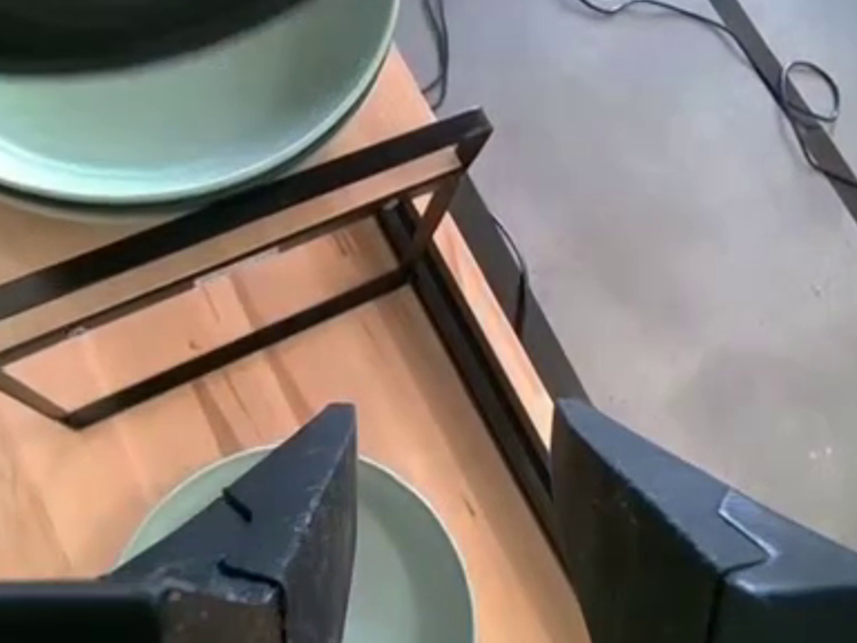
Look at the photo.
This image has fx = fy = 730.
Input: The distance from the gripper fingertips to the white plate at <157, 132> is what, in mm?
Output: About 191 millimetres from the white plate at <157, 132>.
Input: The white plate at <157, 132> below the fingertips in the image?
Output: No.
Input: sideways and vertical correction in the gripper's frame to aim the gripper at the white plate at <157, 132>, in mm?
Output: The gripper should go 93 millimetres left and 24 millimetres up.
